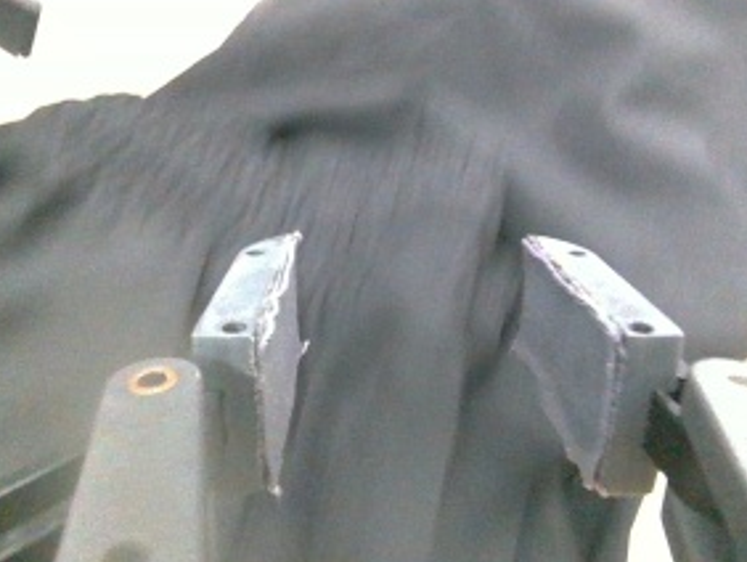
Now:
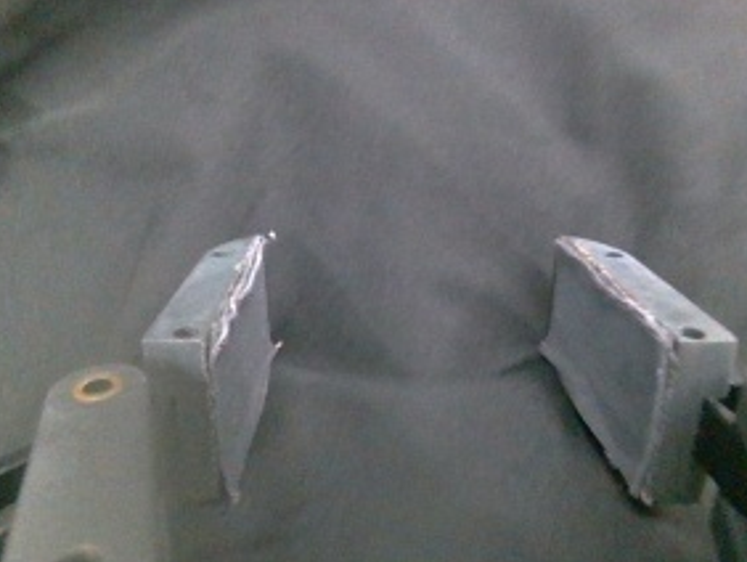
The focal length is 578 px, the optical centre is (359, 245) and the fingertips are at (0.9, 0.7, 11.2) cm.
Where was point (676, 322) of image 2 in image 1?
[626, 316]
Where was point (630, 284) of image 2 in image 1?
[588, 281]
